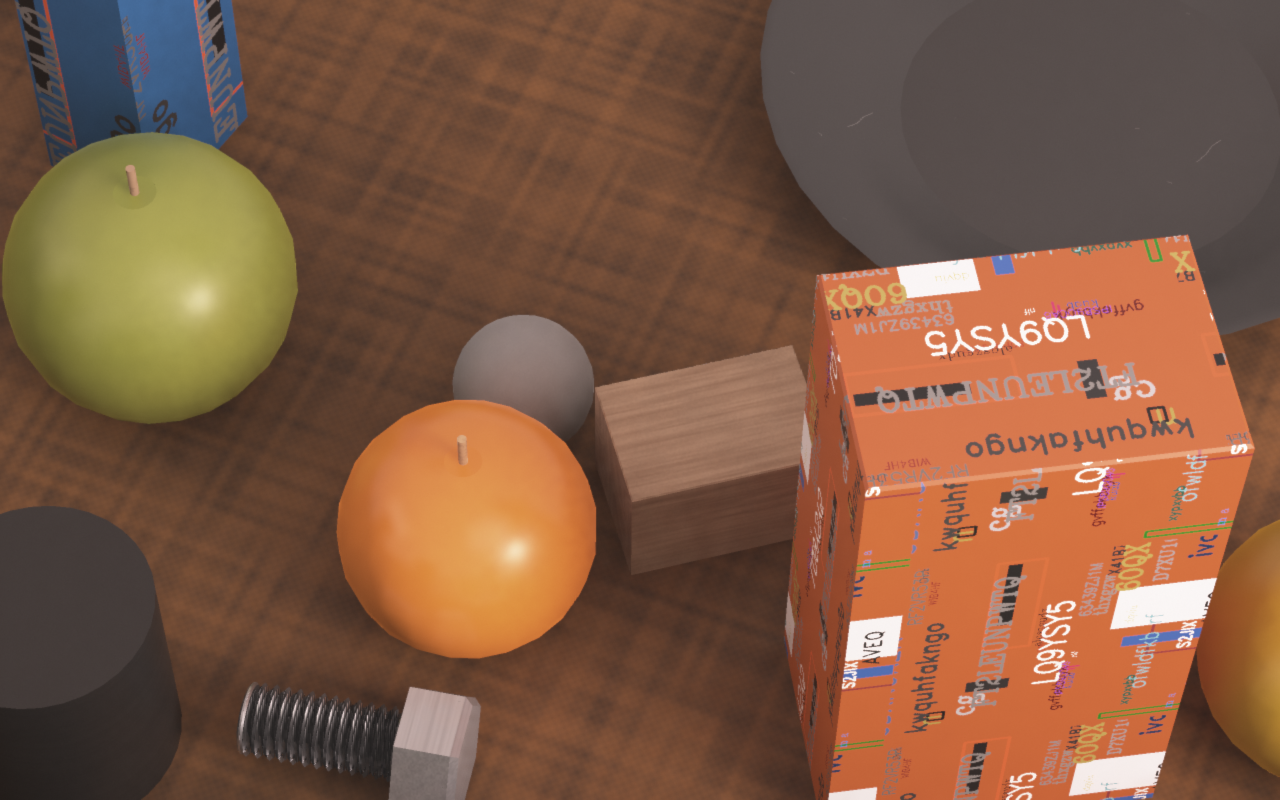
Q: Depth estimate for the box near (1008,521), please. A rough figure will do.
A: 72 cm.
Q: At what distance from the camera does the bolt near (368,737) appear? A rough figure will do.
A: 83 cm.
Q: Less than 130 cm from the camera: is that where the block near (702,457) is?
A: Yes.
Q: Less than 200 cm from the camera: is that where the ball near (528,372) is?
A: Yes.
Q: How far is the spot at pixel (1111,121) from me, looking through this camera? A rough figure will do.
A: 98 cm.
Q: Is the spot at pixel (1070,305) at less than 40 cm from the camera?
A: No.
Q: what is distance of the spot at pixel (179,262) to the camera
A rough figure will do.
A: 86 cm.
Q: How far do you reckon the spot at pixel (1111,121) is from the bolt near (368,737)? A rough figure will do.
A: 31 cm.
